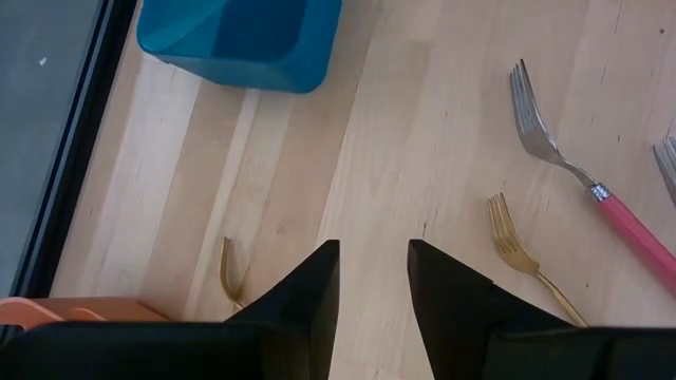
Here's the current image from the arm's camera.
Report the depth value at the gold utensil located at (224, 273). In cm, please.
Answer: 27.0 cm
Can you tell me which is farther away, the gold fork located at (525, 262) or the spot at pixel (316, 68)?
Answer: the spot at pixel (316, 68)
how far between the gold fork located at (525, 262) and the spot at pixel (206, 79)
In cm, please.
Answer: 28.8 cm
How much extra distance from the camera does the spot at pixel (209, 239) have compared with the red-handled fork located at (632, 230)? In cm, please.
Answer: 8.7 cm
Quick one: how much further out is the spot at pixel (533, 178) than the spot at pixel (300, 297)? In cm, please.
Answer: 15.6 cm
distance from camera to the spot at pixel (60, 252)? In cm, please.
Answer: 32.1 cm
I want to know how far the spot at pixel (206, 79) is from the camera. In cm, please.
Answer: 30.0 cm
